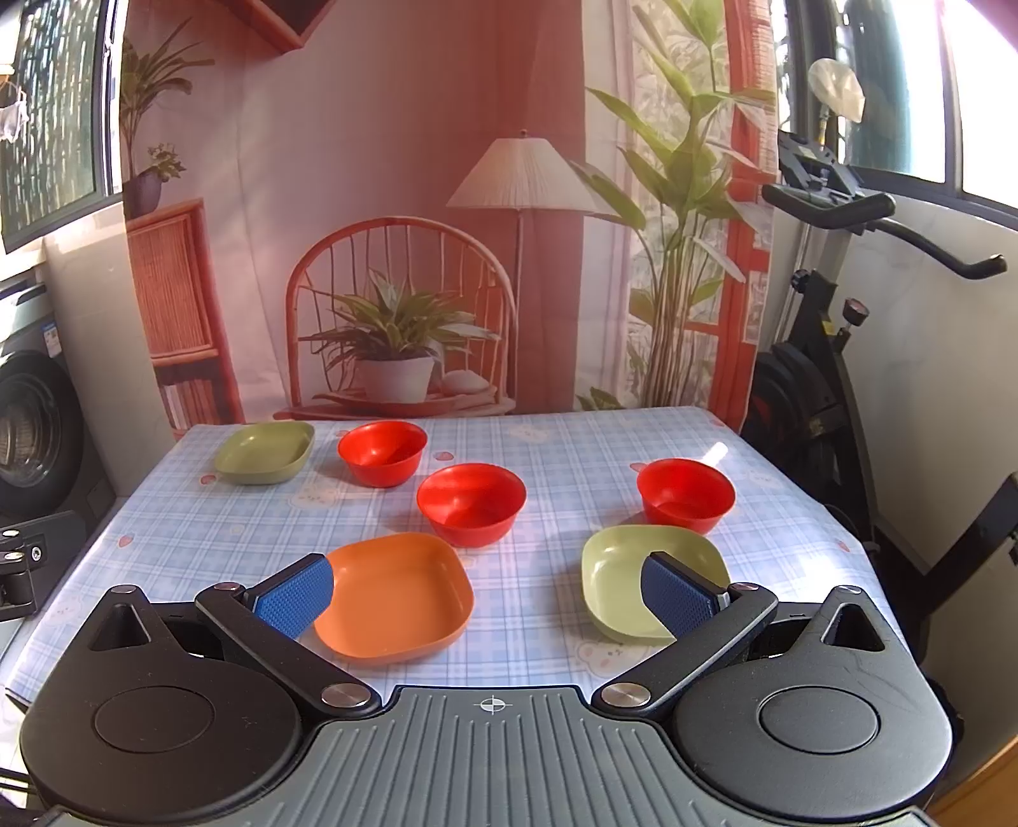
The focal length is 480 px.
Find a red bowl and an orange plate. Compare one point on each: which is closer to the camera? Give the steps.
Red bowl: at (471, 504), depth ≈ 57.1 cm
Orange plate: at (401, 595), depth ≈ 45.0 cm
Depths: 45.0 < 57.1
Closer: orange plate
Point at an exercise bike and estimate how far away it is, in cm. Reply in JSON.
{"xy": [803, 423], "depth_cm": 83.4}
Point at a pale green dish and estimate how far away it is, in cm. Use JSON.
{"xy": [266, 451], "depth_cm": 69.6}
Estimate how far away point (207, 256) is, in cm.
71.5
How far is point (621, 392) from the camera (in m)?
0.921
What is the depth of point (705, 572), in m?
0.441
